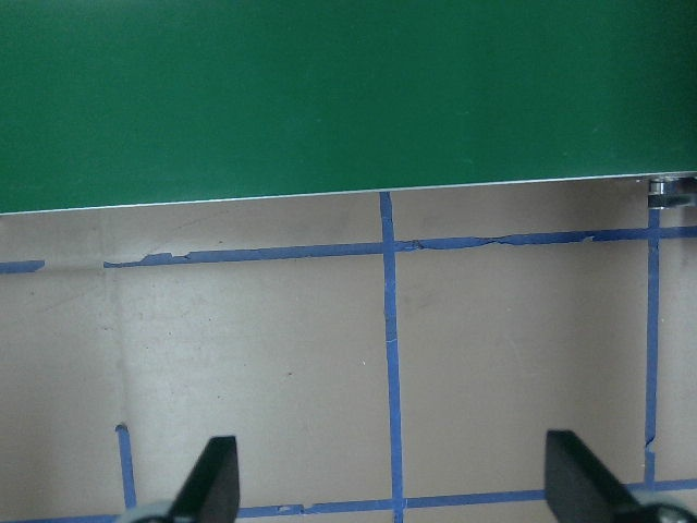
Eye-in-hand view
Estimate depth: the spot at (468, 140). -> about 364 millimeters
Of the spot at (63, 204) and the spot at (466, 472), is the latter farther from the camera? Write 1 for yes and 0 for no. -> 1
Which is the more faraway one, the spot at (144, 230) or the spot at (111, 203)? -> the spot at (144, 230)
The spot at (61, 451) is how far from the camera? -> about 453 millimeters
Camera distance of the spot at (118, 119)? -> about 361 millimeters
